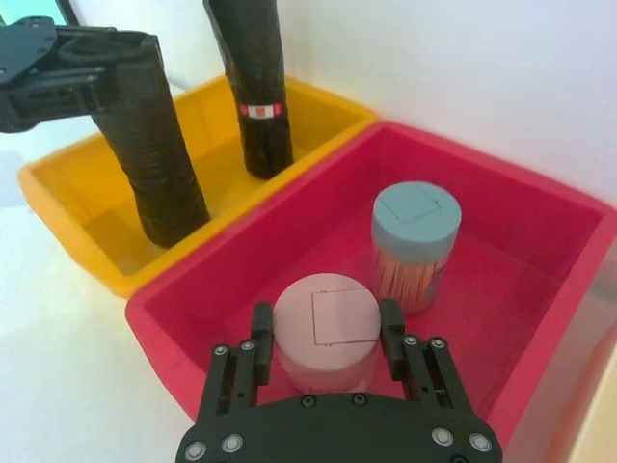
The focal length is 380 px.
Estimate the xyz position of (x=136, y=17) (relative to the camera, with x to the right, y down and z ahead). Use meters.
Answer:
(-0.231, -0.283, 0.497)

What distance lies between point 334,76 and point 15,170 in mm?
344

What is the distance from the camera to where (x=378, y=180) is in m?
0.32

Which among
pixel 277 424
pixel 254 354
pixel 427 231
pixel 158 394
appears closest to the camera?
pixel 277 424

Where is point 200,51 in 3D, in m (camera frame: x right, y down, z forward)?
(-0.130, -0.211, 0.442)

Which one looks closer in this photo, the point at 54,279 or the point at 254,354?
the point at 254,354

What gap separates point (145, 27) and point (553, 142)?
50.0cm

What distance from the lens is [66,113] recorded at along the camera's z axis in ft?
0.61

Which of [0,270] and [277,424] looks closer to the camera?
[277,424]

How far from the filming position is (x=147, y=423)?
0.22 metres

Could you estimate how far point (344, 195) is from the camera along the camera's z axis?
29.5cm

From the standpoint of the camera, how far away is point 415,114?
0.976 feet

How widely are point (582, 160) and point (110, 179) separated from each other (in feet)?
1.17

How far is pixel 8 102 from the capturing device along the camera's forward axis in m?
0.17

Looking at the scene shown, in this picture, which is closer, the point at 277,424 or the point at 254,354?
the point at 277,424

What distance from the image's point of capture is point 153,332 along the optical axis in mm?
185

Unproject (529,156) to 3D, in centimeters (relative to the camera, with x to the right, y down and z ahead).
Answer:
(14.9, -5.1, 25.5)

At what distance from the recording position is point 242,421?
106mm

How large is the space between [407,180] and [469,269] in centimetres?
8.5

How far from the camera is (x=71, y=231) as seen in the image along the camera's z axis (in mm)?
236

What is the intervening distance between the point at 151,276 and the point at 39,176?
0.16 metres

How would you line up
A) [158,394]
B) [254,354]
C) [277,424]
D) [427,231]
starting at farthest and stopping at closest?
[158,394] → [427,231] → [254,354] → [277,424]

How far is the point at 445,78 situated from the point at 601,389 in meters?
0.21
